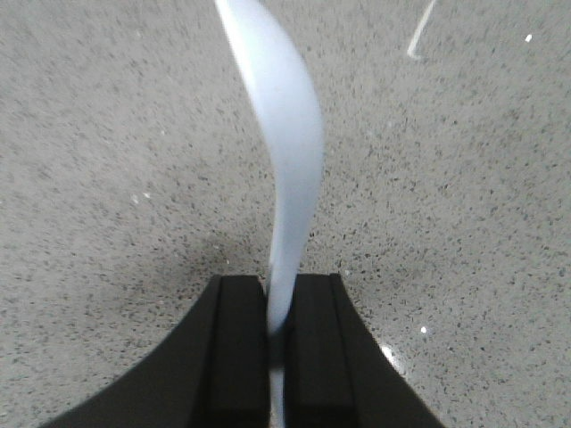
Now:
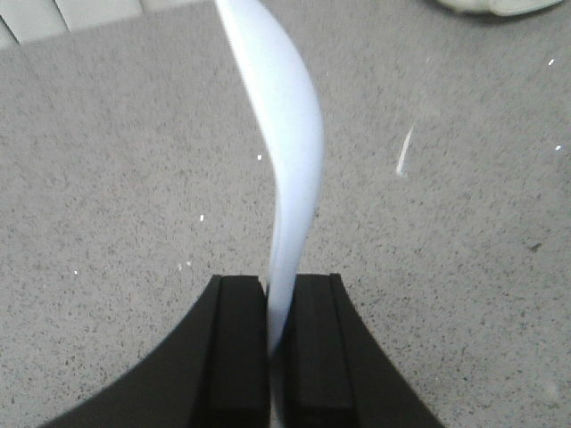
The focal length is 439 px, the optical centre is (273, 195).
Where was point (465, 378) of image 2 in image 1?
[481, 345]
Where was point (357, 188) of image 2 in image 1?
[370, 97]
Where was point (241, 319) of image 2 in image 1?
on the gripper
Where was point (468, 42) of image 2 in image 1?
out of view
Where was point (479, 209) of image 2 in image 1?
[525, 131]
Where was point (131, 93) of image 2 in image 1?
out of view
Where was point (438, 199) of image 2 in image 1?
[474, 116]
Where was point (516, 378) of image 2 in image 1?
[540, 346]
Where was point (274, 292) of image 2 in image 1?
moved
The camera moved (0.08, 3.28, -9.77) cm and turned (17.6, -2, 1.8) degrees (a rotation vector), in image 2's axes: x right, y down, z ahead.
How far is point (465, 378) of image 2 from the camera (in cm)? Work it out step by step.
Match in image 1: (481, 345)
Lens distortion: small
Without the rotation = (481, 345) rotated by (-17.6, 2, -1.8) degrees = (547, 516)
Parallax in y = 516 − 378 = 138 px
Pixels from centre = 516 − 195 = 321 px
Depth = (focal length × move down − pixels from centre × move ahead) ÷ parallax = (439 × 3.28 − 321 × (-9.77)) ÷ 138 = (1439.92 − (-3136.17)) ÷ 138 = 4576.09 ÷ 138 = 33.2 cm
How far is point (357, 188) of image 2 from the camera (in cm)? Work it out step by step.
Match in image 1: (370, 97)
Lens distortion: small
Without the rotation = (370, 97) rotated by (-17.6, 2, -1.8) degrees = (383, 230)
Parallax in y = 230 − 188 = 42 px
Pixels from centre = 230 − 195 = 35 px
Depth = (focal length × move down − pixels from centre × move ahead) ÷ parallax = (439 × 3.28 − 35 × (-9.77)) ÷ 42 = (1439.92 − (-341.95)) ÷ 42 = 1781.87 ÷ 42 = 42.4 cm
